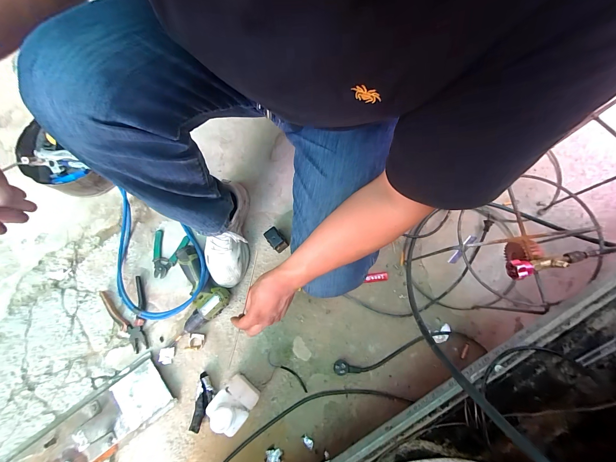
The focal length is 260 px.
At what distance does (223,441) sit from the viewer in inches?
24.93

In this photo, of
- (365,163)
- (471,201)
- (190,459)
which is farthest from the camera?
(190,459)

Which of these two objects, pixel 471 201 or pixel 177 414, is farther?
pixel 177 414

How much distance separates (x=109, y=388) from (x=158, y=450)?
7.51 inches

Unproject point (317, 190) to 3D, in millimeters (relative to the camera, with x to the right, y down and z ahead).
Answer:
(17, -72, 469)

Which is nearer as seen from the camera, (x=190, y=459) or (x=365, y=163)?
(x=365, y=163)

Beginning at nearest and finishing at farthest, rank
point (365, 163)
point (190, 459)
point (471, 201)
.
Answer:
point (471, 201) → point (365, 163) → point (190, 459)

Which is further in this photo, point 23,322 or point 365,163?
point 23,322

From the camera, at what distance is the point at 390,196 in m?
0.337

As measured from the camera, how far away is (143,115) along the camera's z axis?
0.306 m

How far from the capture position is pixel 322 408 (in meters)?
0.639

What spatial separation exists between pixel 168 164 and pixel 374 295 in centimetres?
54.7

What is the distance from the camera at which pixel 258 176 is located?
78.6 cm

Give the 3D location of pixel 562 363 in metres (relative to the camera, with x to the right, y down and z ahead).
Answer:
(0.342, 0.179, 0.357)

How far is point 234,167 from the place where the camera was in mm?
784

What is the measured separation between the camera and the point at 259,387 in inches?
25.55

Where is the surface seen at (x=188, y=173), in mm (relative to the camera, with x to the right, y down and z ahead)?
(-200, -97, 445)

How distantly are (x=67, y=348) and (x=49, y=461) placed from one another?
0.240 m

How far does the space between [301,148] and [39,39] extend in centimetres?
35.1

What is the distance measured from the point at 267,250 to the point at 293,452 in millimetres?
491

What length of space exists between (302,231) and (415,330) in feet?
1.329

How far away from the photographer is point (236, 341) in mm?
686

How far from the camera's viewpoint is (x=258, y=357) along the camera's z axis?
67.0 centimetres
